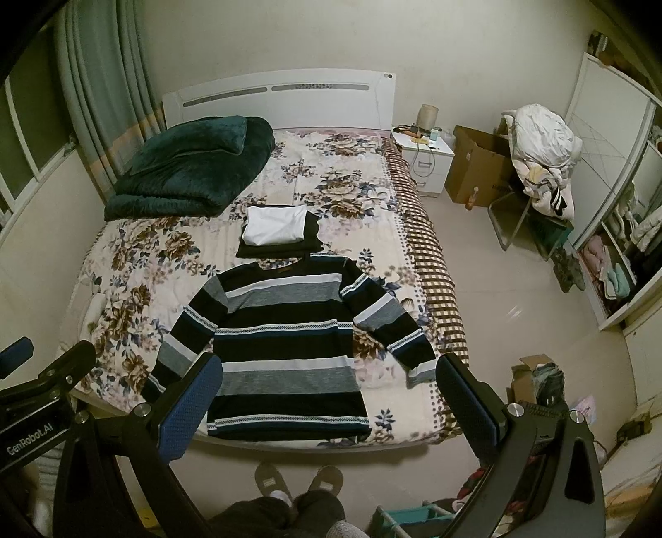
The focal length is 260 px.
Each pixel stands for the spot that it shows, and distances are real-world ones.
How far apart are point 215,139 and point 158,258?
69.5cm

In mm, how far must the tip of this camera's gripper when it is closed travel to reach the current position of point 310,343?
600

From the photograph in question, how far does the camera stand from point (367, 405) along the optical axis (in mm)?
642

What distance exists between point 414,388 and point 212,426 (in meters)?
0.596

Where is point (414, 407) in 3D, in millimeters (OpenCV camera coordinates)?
(253, 363, 634)

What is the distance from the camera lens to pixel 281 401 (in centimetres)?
64.1

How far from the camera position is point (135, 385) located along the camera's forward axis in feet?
2.063

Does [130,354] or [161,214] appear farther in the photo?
[161,214]

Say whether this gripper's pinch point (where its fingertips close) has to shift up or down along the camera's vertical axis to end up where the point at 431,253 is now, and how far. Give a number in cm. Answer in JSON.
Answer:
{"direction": "up", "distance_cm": 14.3}

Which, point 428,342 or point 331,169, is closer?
point 428,342

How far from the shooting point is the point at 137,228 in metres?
1.006

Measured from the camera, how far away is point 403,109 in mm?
1562

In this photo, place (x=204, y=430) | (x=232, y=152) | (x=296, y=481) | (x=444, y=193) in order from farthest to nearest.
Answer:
(x=444, y=193)
(x=232, y=152)
(x=296, y=481)
(x=204, y=430)

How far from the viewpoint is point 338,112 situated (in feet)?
5.073

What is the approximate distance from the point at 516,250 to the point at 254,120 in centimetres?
216.4

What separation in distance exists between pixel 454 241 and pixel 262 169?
1.357 m

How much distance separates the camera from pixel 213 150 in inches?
43.49

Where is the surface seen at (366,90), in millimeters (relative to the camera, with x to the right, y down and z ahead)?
(286, -1352, 1418)

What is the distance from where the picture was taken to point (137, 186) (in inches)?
39.88

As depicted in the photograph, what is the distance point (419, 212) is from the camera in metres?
1.079

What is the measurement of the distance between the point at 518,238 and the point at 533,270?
1.087 feet

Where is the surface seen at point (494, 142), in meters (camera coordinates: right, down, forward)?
(1.485, -1.226, 1.632)

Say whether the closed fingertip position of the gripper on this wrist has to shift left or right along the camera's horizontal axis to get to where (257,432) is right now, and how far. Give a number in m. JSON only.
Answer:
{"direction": "left", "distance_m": 0.193}

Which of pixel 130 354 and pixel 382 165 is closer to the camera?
pixel 130 354

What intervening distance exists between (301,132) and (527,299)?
197.5 cm

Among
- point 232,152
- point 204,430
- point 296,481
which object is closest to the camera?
point 204,430

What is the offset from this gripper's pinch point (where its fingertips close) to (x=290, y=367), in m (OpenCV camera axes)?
(-0.102, 0.205, 0.548)
